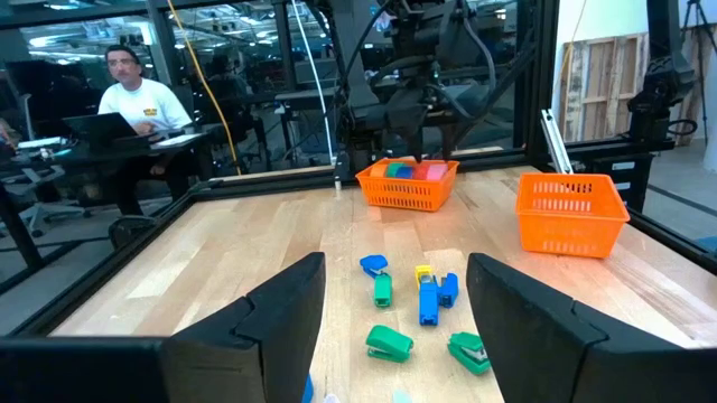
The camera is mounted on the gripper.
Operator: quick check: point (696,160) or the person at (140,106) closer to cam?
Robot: Between point (696,160) and the person at (140,106), the lens is nearest to the person at (140,106).
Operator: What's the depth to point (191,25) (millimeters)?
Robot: Measured from the camera, point (191,25) is 2914 mm away.
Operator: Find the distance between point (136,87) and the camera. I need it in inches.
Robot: Point (136,87) appears at a camera distance of 81.9 in.
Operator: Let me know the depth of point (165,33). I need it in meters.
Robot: From the viewpoint of this photo, point (165,33) is 2.772 m away.
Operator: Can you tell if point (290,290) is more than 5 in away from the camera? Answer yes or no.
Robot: No
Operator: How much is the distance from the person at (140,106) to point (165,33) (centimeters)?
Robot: Point (165,33) lies at a distance from the person at (140,106) of about 104.6 cm.
